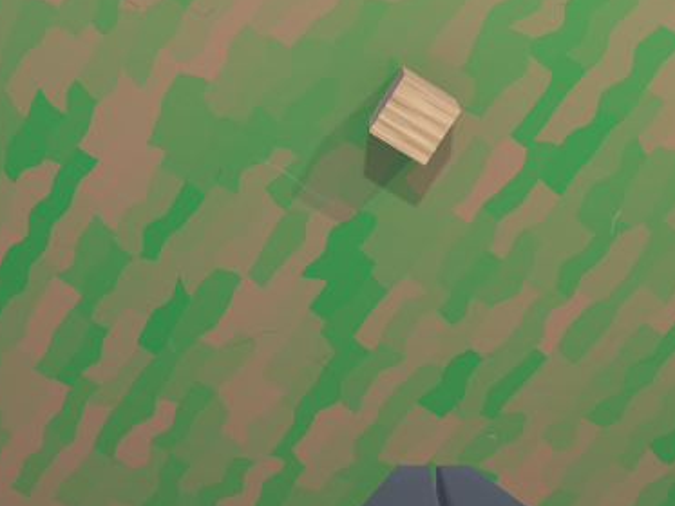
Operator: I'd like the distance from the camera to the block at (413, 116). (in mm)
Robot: 348
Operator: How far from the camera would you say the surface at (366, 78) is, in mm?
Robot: 370
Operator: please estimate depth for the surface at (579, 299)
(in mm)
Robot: 401
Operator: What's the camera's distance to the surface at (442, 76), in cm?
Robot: 37
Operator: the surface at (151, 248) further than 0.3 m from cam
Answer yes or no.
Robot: yes
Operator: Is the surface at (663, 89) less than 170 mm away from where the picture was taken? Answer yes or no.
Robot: no
